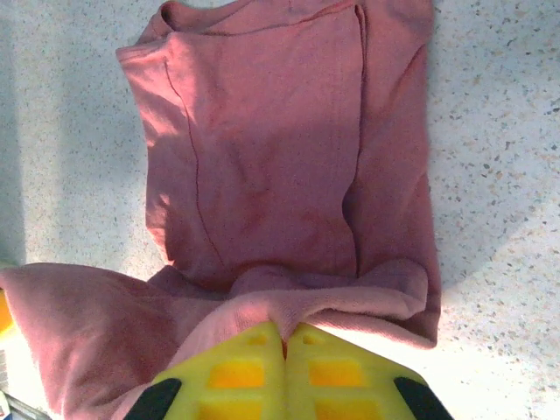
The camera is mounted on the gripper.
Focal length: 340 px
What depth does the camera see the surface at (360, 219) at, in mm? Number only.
234
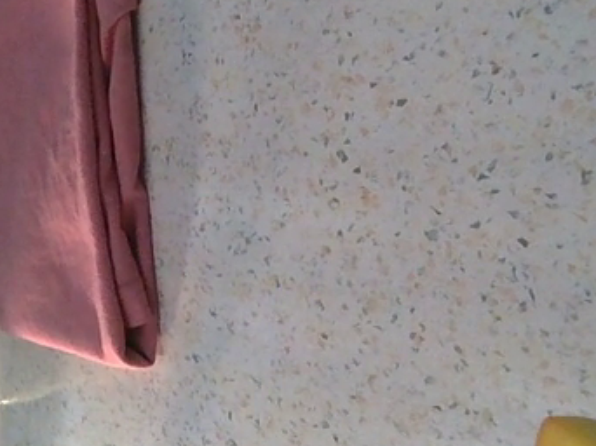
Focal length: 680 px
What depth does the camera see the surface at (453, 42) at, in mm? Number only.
184
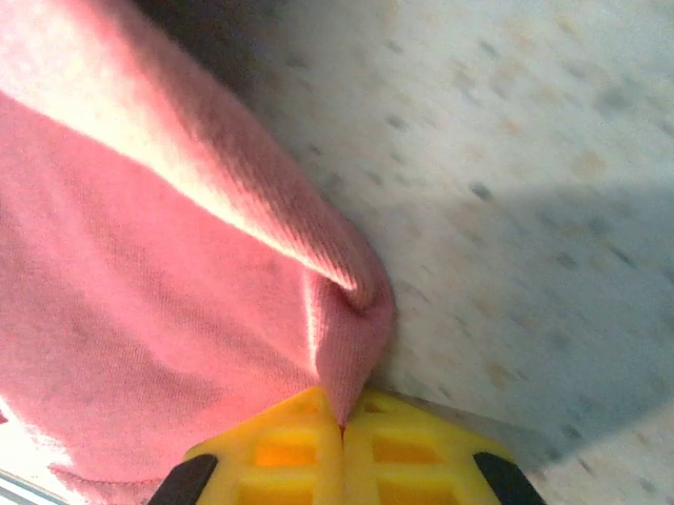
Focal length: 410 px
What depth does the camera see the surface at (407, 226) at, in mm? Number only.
73
